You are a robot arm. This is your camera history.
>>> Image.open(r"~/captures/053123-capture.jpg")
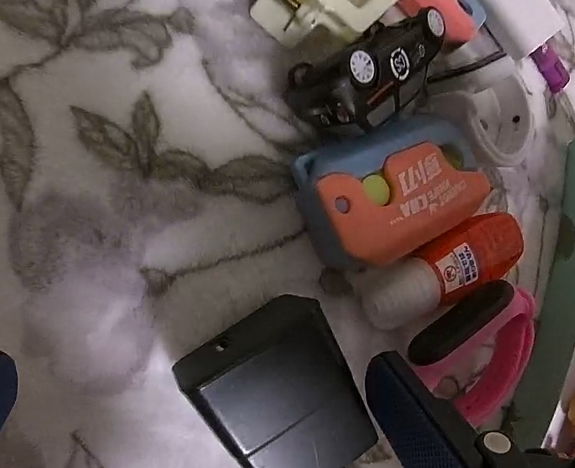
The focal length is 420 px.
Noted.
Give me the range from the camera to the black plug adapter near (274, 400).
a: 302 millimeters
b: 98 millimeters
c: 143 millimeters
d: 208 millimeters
b
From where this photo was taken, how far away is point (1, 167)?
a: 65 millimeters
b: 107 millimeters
b
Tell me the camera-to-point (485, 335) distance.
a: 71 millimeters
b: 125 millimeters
b
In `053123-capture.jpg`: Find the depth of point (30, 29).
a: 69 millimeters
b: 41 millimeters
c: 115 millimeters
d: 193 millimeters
c
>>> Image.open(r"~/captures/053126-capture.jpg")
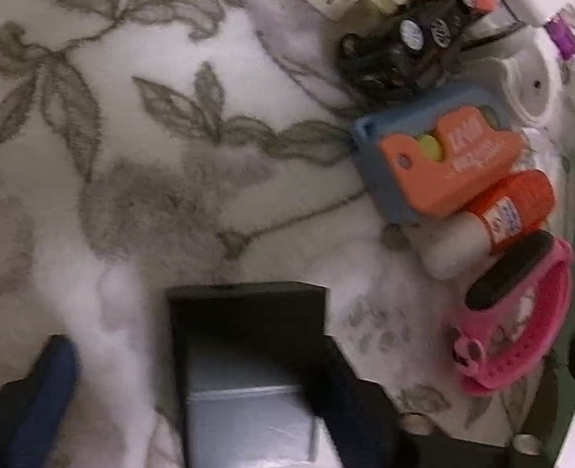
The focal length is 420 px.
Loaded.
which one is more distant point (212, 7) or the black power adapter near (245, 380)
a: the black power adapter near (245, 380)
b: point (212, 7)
b
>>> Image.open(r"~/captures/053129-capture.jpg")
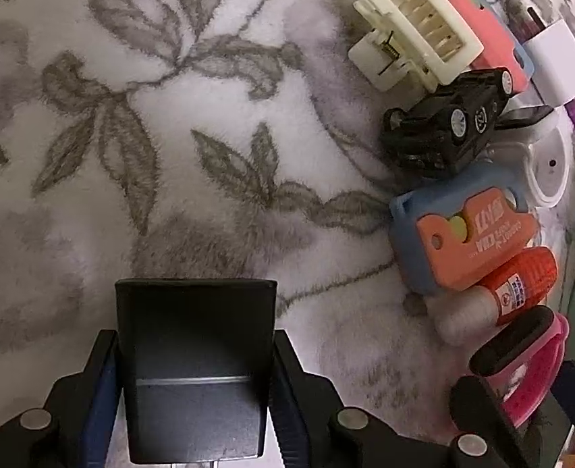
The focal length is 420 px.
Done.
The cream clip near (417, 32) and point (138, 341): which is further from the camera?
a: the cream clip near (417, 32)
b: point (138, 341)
a
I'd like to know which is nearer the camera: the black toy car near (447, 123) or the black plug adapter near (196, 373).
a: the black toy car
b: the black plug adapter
b
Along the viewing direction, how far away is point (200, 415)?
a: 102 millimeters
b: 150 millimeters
a
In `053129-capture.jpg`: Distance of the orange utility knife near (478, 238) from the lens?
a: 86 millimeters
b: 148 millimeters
b
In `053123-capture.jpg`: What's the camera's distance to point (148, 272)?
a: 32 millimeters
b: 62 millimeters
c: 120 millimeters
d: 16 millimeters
c
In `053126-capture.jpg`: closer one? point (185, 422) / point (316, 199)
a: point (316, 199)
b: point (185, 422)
b
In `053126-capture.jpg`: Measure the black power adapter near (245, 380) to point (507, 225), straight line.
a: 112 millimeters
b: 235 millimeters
a
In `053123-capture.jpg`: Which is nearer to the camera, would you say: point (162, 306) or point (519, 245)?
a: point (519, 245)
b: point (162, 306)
b
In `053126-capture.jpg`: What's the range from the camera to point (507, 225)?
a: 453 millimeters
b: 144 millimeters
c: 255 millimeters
b
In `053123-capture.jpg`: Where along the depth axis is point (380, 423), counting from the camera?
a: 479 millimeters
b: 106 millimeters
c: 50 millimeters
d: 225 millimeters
b
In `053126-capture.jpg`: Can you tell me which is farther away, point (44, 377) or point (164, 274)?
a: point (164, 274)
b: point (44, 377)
a
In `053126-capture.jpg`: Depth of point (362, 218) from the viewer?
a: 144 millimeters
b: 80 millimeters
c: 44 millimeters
a
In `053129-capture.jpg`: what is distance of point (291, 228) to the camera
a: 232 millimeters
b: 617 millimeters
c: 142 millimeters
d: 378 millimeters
c
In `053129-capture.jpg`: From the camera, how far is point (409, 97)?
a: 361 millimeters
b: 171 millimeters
b
